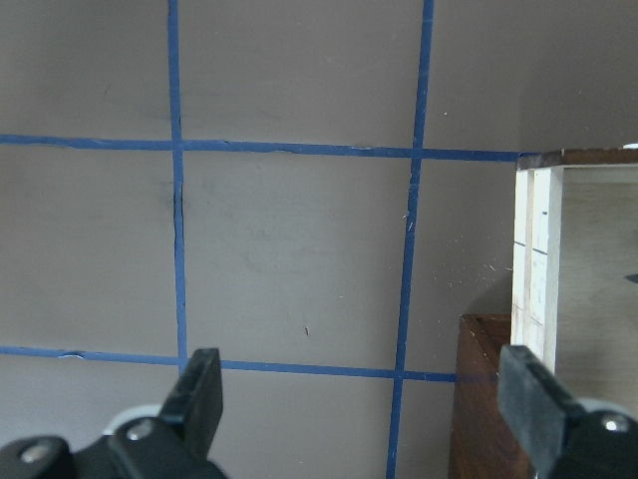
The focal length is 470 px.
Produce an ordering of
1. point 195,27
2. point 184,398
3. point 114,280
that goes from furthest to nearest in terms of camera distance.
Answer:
point 114,280 → point 195,27 → point 184,398

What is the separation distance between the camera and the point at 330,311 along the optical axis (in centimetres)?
49.4

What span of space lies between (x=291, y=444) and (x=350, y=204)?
11.16 inches

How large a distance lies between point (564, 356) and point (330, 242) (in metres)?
0.23

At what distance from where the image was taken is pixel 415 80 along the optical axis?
0.44 meters

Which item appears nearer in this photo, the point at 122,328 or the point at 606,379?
the point at 606,379

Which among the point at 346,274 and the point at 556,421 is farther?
the point at 346,274

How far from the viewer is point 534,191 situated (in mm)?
323

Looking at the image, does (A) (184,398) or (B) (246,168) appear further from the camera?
(B) (246,168)

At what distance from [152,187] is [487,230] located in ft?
1.13

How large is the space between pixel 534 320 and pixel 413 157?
201 millimetres

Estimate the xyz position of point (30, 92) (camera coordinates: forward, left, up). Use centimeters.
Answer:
(46.3, 29.6, 14.6)

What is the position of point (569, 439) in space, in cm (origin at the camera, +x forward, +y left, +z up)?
(9.6, -5.0, -4.2)

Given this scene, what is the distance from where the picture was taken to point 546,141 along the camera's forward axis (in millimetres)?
447

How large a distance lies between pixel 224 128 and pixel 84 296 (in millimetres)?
241

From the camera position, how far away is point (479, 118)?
446 mm

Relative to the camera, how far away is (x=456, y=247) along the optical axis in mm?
473

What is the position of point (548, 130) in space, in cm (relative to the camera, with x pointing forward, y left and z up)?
(44.5, -21.2, 10.3)

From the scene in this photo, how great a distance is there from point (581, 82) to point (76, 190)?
50.9cm

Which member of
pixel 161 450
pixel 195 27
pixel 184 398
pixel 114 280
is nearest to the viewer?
pixel 161 450

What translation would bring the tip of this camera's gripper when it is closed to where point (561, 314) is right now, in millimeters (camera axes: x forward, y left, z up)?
(194, -167, -20)

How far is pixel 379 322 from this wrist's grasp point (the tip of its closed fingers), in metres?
0.34

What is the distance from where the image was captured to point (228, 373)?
516mm

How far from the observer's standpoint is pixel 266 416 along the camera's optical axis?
20.66 inches

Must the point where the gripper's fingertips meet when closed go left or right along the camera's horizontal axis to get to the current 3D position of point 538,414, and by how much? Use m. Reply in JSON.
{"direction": "right", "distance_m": 0.041}

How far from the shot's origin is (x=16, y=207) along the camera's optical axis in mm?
489

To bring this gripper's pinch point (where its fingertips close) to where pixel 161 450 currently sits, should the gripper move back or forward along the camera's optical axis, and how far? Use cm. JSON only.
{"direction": "back", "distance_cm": 6.9}
